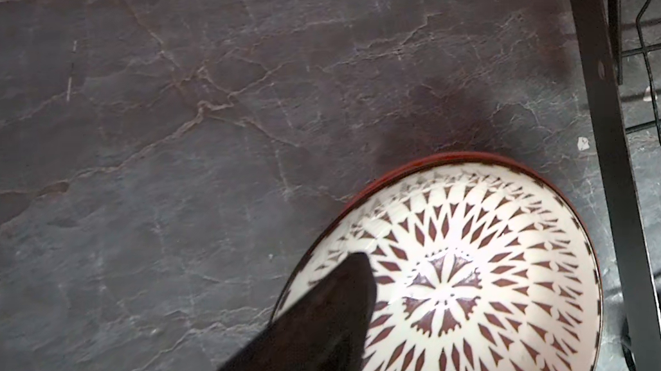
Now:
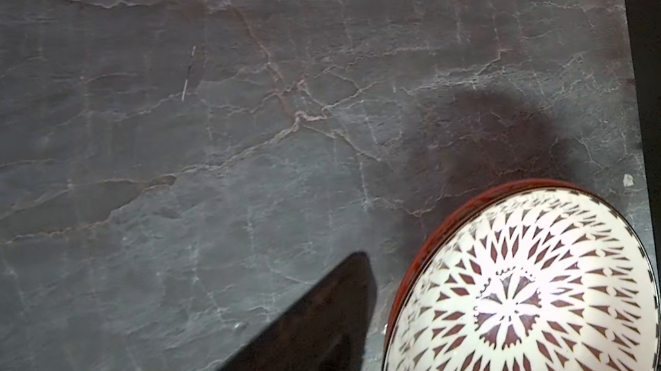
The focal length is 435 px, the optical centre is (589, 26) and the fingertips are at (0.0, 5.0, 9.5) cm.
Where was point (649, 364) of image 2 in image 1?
[591, 343]
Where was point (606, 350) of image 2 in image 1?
[551, 329]
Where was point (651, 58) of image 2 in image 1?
[584, 6]
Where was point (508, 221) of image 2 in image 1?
[430, 200]
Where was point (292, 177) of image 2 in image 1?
[201, 172]
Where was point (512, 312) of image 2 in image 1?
[448, 295]
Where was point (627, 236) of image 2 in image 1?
[559, 207]
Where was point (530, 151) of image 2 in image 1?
[468, 122]
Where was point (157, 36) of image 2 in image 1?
[31, 33]
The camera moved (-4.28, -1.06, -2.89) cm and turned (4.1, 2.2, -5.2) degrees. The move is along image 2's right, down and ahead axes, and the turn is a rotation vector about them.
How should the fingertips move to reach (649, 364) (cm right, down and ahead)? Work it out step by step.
Match in image 1: (591, 343)
Lens distortion: small
With the camera's turn undone = (591, 343) rotated by (-4.1, -2.2, 5.2) degrees = (542, 392)
Parallax in x = 542 - 649 = -107 px
Pixels from centre = 542 - 589 = -47 px
Depth = (focal length * move right - pixels from centre * move ahead) / parallax = (435 * (-4.28) - (-47) * (-2.89)) / (-107) = (-1861.8 - 135.83) / (-107) = -1997.63 / (-107) = 18.7 cm
Right of the camera ≈ 2.6 cm
Down from the camera ≈ 13.7 cm
From the fingertips = (right, down, depth) - fingertips = (2.6, 13.7, 18.7) - (0.0, 5.0, 9.5) = (2.6, 8.7, 9.2) cm
Is that point where the fingertips would close? no
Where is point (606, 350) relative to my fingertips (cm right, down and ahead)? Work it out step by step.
Match in image 1: (551, 329)
Lens distortion: small
With the camera's turn undone = (551, 329) rotated by (-4.1, -2.2, 5.2) degrees = (501, 374)
Parallax in x = 501 - 606 = -105 px
Pixels from centre = 501 - 589 = -88 px
Depth = (focal length * move right - pixels from centre * move ahead) / parallax = (435 * (-4.28) - (-88) * (-2.89)) / (-105) = (-1861.8 - 254.32) / (-105) = -2116.12 / (-105) = 20.2 cm
Right of the camera ≈ 0.7 cm
Down from the camera ≈ 14.2 cm
From the fingertips = (right, down, depth) - fingertips = (0.7, 14.2, 20.2) - (0.0, 5.0, 9.5) = (0.7, 9.2, 10.7) cm
Is that point where the fingertips would close? no
